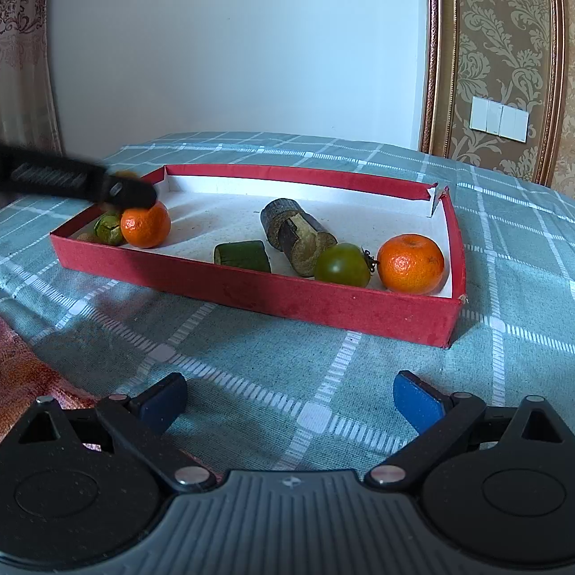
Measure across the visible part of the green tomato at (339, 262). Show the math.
Actual size ≈ 3.1 cm
Edge pixels: (318, 259), (369, 267)
Size in pixels = sqrt((369 - 318)^2 + (267 - 259)^2) = 52 px
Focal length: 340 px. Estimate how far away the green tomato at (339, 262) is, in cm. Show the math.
Distance from the camera = focal length * actual size / size in pixels = 340 * 3.1 / 52 = 20.3 cm
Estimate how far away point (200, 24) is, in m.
0.694
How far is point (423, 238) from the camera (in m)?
0.206
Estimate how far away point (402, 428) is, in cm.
13.7
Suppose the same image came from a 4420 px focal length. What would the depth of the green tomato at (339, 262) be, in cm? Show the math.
Distance from the camera = focal length * actual size / size in pixels = 4420 * 3.1 / 52 = 263.5 cm
